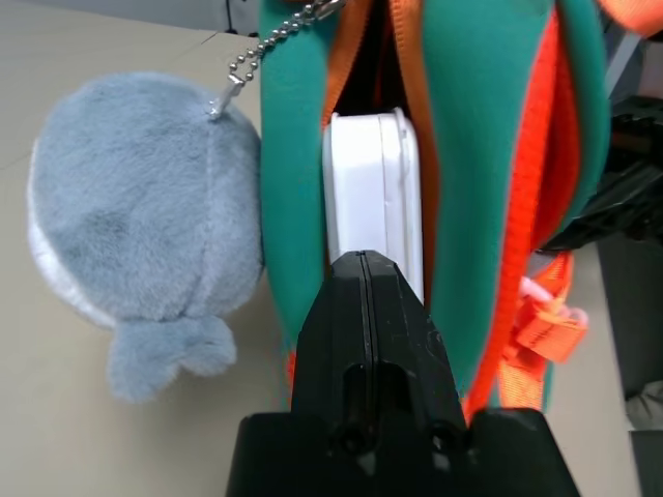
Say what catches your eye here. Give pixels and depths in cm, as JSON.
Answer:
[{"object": "grey plush fish charm", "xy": [134, 259], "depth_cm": 12.0}, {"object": "pencil case", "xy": [373, 186], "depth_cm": 12.2}]

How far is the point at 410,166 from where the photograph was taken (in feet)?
0.399

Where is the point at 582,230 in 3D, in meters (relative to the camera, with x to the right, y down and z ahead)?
(0.116, -0.009, 0.187)

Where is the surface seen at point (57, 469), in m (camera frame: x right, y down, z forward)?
(-0.142, 0.115, 0.213)

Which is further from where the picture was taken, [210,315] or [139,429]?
[139,429]

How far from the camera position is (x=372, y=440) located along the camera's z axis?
61mm

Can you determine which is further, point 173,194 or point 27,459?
point 27,459

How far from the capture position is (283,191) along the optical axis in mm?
129

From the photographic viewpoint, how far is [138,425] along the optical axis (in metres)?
0.233

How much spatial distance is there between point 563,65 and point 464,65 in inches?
1.54

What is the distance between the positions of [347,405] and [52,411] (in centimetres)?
24.1

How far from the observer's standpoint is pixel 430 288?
13.9 cm

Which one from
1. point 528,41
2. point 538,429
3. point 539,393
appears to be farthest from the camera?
point 539,393

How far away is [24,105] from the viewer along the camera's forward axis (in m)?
0.477

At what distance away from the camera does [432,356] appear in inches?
3.04

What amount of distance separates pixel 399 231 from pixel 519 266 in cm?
3.8

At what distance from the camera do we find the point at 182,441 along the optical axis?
229 mm

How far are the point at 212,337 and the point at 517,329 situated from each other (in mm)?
135
